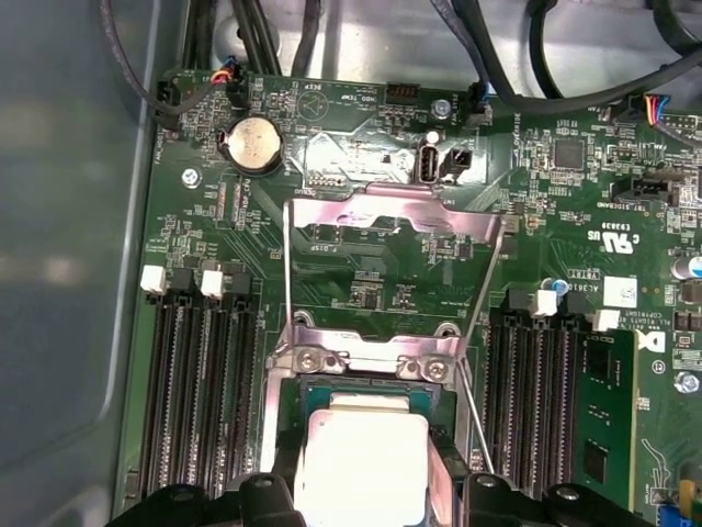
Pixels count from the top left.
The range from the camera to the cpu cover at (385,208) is 165 millimeters.
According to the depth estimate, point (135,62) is 155 millimeters from the camera.
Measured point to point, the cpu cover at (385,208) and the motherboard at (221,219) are 63 millimeters apart.
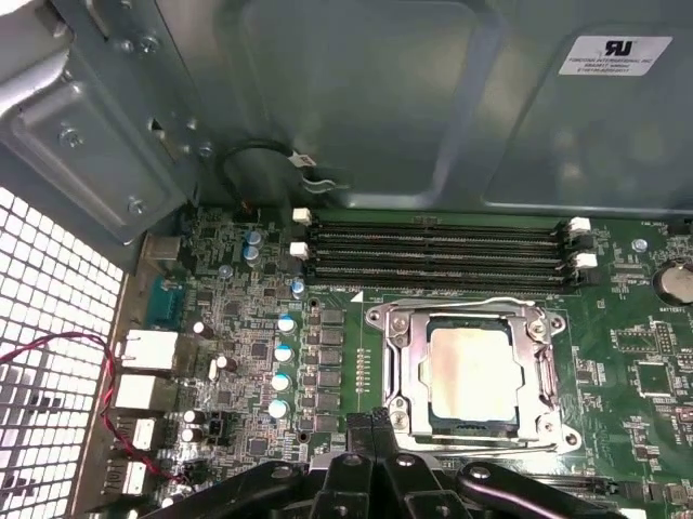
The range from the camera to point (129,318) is 199 millimeters.
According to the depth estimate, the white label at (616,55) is 144 millimeters from the camera.
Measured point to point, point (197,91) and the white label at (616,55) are 152 millimeters apart.
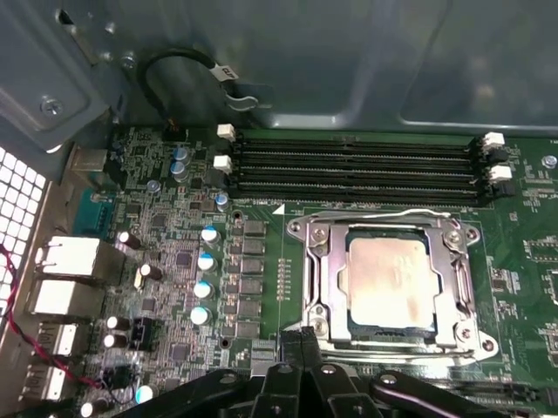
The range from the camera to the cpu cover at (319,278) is 173 millimeters.
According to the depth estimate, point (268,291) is 175 millimeters from the camera.
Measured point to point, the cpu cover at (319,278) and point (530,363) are 106 millimeters apart.
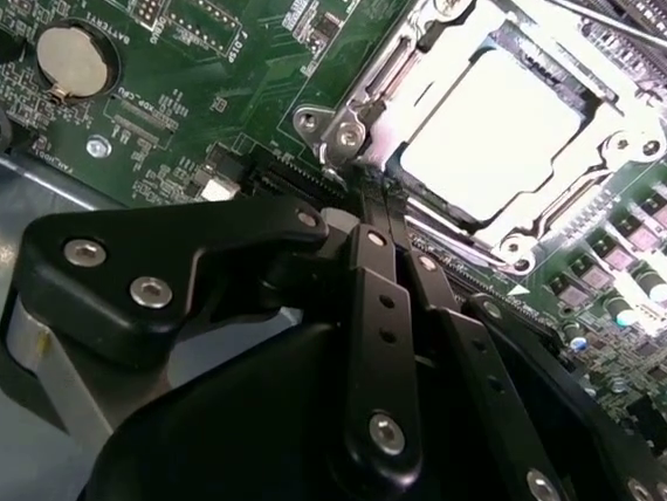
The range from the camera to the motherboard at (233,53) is 134 millimeters.
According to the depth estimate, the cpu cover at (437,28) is 123 millimeters from the camera.
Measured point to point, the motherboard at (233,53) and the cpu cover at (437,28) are 58 millimeters apart.
